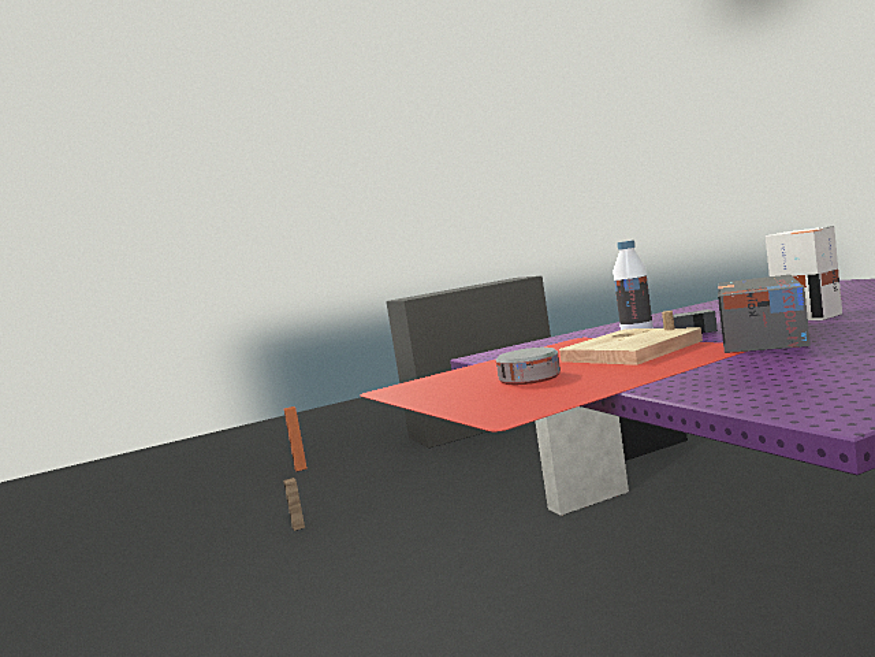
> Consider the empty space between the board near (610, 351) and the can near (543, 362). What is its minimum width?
2.2 in
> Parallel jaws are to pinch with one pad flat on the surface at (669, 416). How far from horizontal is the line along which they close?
0 degrees
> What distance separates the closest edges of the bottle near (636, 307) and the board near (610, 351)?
3.3 in
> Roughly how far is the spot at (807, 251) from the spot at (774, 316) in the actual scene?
8.7 in
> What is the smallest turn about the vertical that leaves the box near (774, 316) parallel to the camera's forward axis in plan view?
25 degrees
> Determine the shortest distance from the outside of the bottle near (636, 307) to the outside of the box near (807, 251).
7.6 in
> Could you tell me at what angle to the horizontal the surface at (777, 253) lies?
90 degrees
